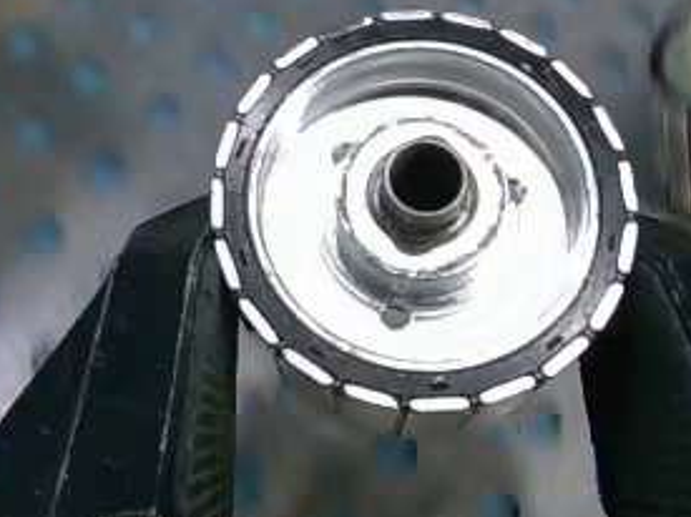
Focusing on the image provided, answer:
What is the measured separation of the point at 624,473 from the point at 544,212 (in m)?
0.023

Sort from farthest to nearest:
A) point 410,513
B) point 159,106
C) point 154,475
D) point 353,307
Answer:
point 159,106 > point 410,513 > point 353,307 > point 154,475

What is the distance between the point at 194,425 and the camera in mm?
70

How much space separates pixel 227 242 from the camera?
0.088m

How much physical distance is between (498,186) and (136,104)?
0.092 metres

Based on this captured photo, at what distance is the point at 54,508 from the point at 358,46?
50 millimetres

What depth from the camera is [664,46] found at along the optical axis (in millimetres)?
164

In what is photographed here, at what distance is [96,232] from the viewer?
0.487 feet

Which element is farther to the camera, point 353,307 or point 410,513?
point 410,513

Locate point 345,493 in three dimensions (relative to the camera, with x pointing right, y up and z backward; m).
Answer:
(0.000, -0.030, -0.131)

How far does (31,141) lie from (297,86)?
3.09 inches

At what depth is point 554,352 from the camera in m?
0.084

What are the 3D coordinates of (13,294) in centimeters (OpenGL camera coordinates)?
(-4.8, -0.5, -14.1)

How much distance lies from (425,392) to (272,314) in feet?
0.047

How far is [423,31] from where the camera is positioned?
0.303 ft

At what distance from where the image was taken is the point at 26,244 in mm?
145

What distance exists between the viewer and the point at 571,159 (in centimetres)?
8.9

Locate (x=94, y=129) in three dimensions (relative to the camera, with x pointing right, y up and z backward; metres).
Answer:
(-0.042, 0.021, -0.159)

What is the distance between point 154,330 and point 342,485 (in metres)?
0.062

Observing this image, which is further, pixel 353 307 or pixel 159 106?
pixel 159 106

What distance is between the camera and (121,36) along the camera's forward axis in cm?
17.1

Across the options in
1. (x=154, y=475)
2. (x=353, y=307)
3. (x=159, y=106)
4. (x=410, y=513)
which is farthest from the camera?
(x=159, y=106)

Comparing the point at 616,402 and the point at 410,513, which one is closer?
the point at 616,402
